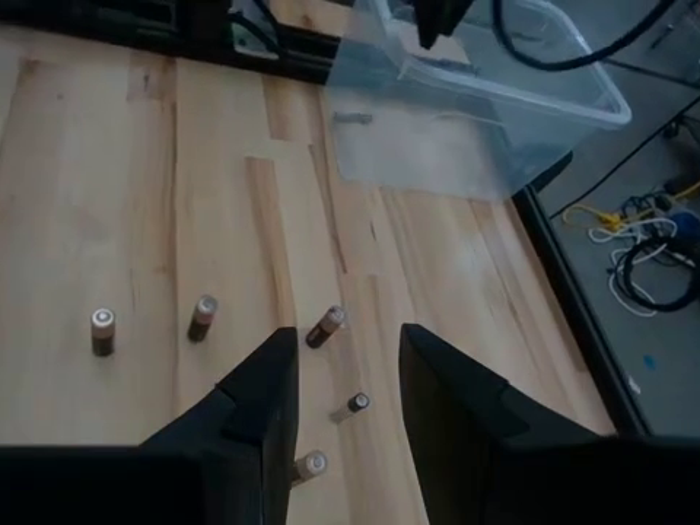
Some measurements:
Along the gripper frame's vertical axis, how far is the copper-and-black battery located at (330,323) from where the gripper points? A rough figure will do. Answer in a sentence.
You'd move 10 centimetres down.
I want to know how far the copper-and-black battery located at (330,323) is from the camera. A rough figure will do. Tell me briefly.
Somewhere near 34 centimetres.
